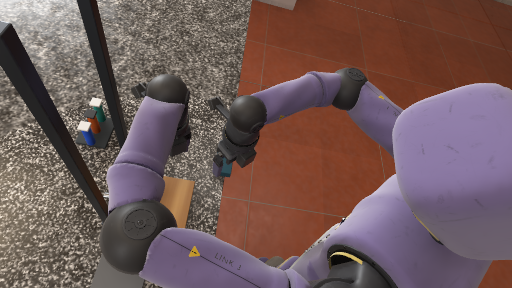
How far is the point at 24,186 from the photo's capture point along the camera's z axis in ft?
2.419

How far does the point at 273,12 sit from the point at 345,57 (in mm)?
841

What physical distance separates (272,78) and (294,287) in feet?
7.490

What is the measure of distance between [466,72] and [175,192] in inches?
140.92

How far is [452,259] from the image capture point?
355 millimetres

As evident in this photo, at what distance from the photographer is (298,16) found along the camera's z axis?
3039mm

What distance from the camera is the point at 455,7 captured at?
13.030 ft

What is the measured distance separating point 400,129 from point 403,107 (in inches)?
107.48

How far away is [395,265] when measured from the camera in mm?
333

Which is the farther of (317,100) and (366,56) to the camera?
(366,56)

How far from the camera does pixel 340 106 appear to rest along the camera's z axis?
1.929 feet

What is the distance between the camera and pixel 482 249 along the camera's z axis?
0.827 ft

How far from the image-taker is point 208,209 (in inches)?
32.04

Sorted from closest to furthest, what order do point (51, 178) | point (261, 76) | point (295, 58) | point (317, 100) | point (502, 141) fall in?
point (502, 141)
point (317, 100)
point (51, 178)
point (261, 76)
point (295, 58)

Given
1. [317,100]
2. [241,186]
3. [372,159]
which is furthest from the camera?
[372,159]

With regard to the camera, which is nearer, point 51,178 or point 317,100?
point 317,100

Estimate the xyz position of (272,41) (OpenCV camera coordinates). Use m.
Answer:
(0.151, -0.939, 2.742)

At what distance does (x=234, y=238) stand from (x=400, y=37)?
2866 mm

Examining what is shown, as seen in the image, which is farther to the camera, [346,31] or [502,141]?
[346,31]

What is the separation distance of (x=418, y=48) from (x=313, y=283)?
356.9 cm

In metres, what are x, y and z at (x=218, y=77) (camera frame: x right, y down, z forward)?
(-0.134, -0.238, 1.070)

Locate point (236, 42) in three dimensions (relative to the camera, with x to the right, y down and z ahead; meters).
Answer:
(-0.077, -0.402, 1.187)

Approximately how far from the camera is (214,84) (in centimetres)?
104.8
